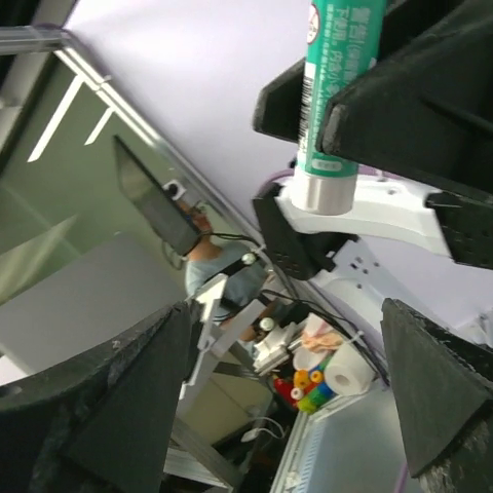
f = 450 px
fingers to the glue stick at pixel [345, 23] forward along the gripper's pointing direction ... 4 cm
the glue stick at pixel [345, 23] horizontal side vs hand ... right
